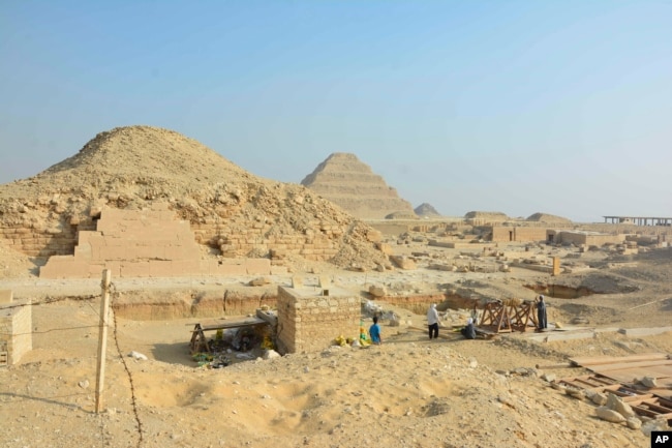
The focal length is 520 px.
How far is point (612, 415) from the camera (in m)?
6.35
